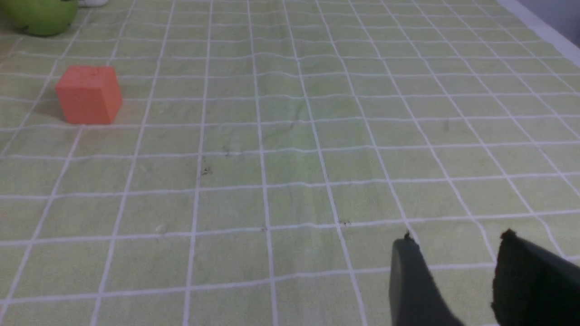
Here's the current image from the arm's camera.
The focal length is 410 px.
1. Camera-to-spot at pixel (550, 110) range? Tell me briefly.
Looks like 40.8 centimetres.
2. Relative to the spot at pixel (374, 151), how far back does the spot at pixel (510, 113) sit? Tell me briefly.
5.6 centimetres farther.
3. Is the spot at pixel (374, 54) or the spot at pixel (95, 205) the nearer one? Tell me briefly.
The spot at pixel (95, 205), I think.
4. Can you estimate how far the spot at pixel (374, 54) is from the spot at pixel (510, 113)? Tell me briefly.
Somewhere around 16.1 centimetres.
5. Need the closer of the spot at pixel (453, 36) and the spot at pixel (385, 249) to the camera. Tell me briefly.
That's the spot at pixel (385, 249).
